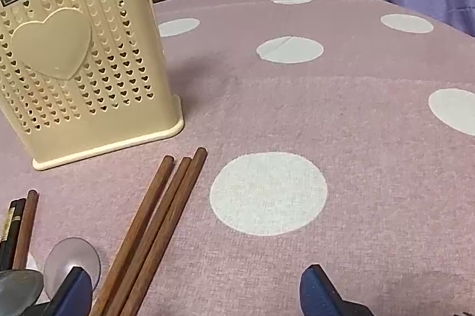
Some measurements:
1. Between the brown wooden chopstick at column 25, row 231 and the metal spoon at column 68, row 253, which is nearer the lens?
the metal spoon
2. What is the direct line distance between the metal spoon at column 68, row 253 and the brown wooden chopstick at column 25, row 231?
approx. 6.1 cm
